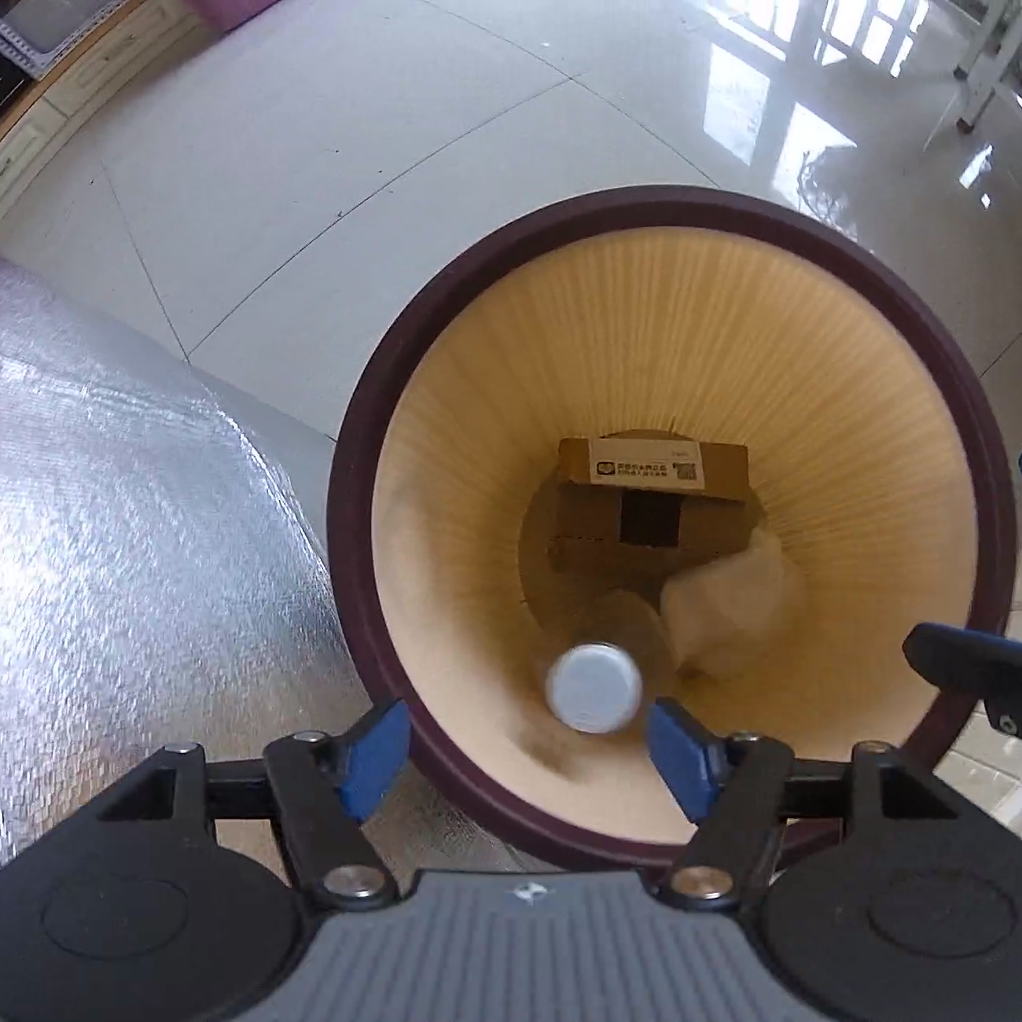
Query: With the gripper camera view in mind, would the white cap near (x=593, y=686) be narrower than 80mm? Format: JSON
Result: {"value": true}
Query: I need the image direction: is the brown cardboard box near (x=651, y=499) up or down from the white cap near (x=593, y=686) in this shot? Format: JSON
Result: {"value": "up"}
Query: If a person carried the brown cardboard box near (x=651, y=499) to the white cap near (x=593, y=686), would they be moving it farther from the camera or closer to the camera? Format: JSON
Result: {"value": "closer"}
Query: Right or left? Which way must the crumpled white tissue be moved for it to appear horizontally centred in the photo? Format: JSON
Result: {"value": "left"}
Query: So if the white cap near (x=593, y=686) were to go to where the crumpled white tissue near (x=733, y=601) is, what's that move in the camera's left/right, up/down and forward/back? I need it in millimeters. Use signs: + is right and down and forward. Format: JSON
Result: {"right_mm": 102, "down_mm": -28, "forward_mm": 121}
